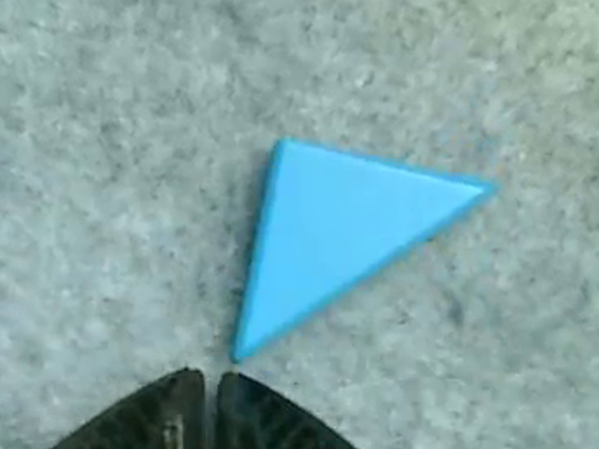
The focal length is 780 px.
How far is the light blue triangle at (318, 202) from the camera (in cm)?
11.4
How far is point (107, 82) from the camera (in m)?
0.123
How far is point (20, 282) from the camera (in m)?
0.122
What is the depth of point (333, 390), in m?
0.124
